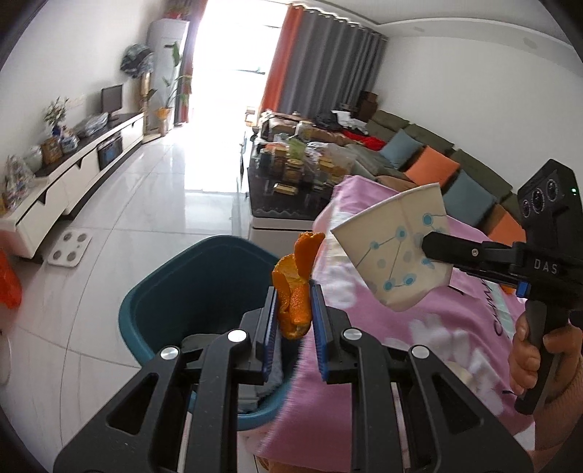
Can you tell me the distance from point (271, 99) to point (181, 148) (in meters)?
1.708

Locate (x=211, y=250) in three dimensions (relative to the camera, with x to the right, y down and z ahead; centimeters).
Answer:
(-11.5, 2.2, 29.2)

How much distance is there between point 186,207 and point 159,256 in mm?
528

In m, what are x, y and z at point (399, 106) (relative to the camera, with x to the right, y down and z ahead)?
(1.499, -1.858, 2.600)

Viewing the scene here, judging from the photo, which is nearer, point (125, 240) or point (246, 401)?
point (246, 401)

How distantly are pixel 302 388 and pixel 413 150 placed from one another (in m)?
2.331

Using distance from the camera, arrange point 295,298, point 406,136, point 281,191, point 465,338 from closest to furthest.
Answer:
point 295,298, point 465,338, point 281,191, point 406,136

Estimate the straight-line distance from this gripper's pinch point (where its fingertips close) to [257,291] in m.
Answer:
0.205

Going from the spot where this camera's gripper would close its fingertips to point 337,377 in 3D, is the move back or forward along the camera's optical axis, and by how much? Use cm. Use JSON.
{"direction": "back", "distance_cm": 6.6}

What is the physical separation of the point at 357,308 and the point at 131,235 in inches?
57.70

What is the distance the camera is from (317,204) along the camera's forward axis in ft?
3.305

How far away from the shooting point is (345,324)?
87mm

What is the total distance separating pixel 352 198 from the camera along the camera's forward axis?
0.401 metres

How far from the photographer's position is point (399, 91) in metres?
2.572

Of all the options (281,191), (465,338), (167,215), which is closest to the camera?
(465,338)

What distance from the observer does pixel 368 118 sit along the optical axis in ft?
10.357

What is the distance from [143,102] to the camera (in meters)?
2.122

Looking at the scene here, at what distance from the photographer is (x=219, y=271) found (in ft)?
1.007

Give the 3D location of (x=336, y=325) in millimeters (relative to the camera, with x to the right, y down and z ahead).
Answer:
(17, 37, 86)

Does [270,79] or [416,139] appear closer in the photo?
[416,139]

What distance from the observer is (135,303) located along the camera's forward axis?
0.190m

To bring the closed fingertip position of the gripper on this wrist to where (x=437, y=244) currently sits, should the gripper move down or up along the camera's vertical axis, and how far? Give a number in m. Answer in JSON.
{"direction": "up", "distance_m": 0.028}

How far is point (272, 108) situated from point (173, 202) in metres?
2.545

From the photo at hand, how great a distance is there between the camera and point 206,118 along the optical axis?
10.811ft

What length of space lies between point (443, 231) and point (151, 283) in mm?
298

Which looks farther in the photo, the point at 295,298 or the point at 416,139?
the point at 416,139

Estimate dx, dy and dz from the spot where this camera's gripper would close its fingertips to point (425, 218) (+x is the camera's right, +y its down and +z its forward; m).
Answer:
(0.100, -0.048, 0.022)
